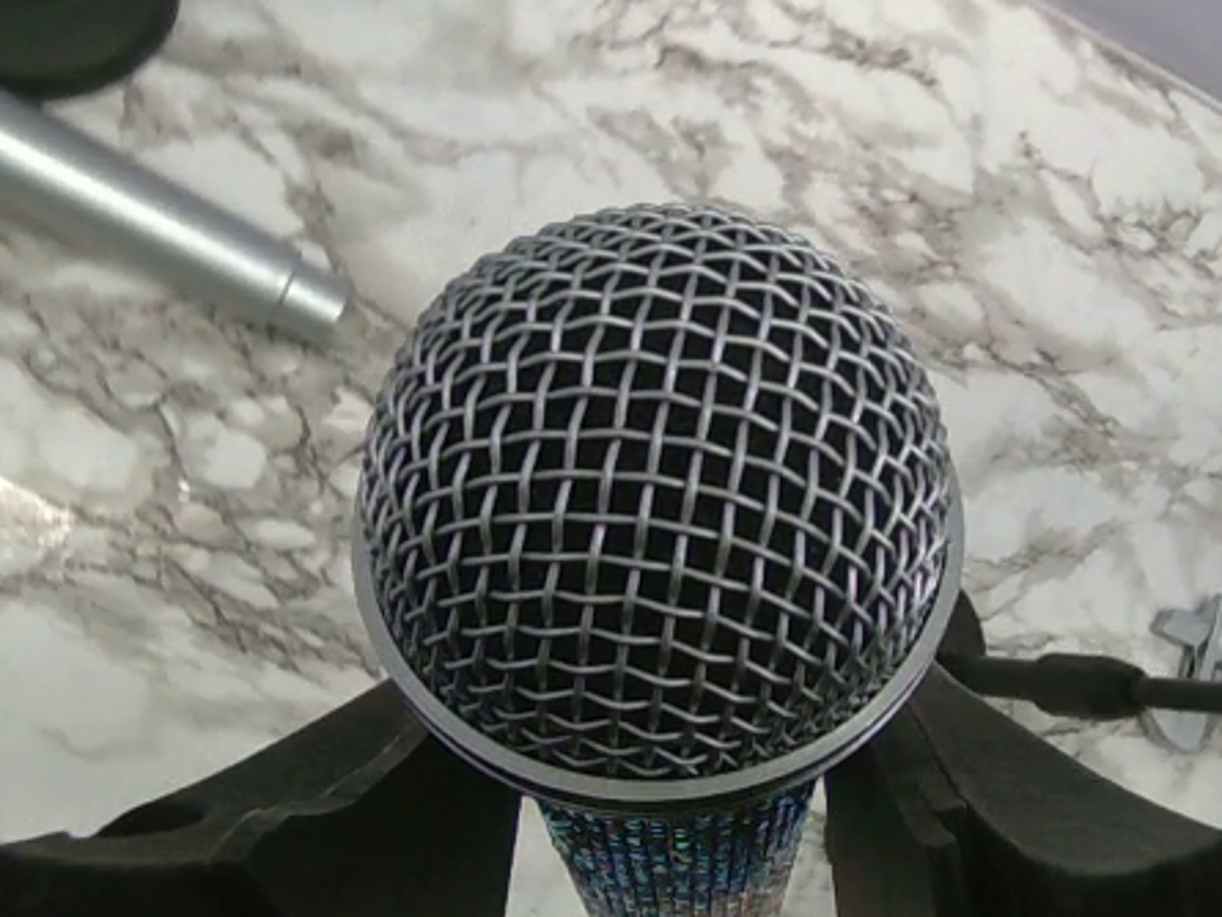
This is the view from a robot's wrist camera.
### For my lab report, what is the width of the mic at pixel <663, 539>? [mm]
51 mm

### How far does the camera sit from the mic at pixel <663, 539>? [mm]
81 mm

